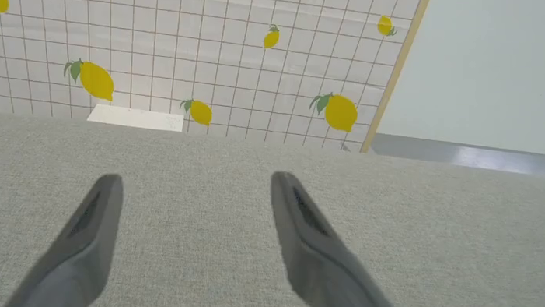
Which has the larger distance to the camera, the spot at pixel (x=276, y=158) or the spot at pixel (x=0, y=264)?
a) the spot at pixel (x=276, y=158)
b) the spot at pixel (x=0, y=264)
a
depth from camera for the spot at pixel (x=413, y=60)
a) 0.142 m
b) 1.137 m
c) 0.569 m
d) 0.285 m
b
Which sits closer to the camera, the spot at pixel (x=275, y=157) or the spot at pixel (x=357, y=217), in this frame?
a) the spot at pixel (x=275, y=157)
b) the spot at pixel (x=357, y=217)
b
